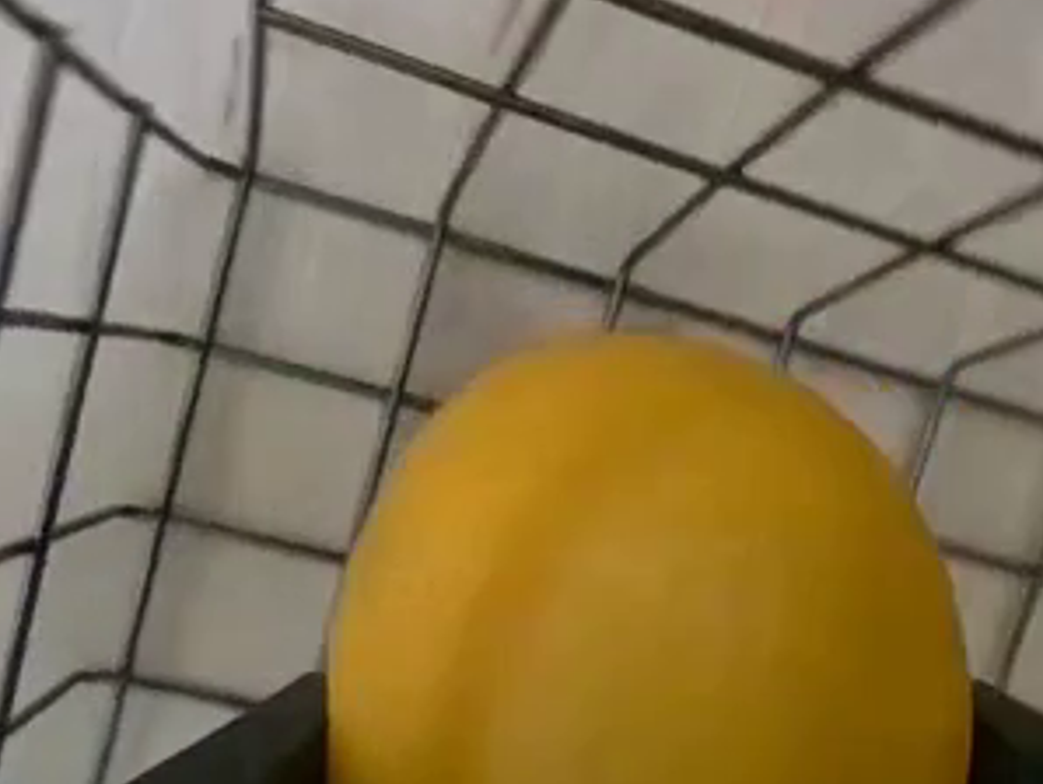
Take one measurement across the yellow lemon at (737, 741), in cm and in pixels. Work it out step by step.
Real size: about 5.0 cm
Endpoints: (330, 741), (967, 741)
Apparent size = 967 - 330 = 637 px
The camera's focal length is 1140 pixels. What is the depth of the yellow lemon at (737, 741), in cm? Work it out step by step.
Distance = focal length * real size / apparent size = 1140 * 5.0 / 637 = 8.9 cm
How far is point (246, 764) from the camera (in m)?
0.084
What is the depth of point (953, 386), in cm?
19.5
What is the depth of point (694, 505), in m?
0.085
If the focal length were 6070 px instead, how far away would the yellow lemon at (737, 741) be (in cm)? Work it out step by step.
Distance = focal length * real size / apparent size = 6070 * 5.0 / 637 = 47.6 cm
